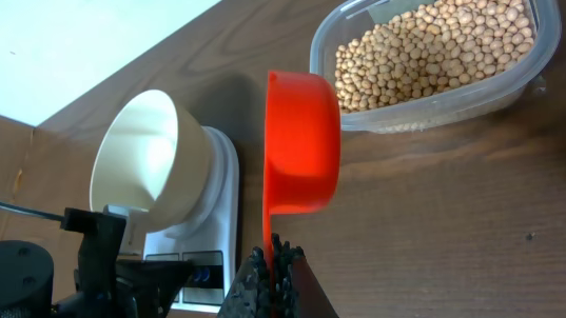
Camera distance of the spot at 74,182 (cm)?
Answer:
It's roughly 68.6 centimeters from the lens.
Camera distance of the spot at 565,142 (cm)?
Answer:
It's roughly 23.5 centimeters from the lens.
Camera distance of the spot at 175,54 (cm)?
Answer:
It's roughly 58.7 centimeters from the lens.
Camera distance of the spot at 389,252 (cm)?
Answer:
It's roughly 27.9 centimeters from the lens.
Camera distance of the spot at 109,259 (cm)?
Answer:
It's roughly 27.9 centimeters from the lens.
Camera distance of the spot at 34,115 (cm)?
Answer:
It's roughly 89.7 centimeters from the lens.
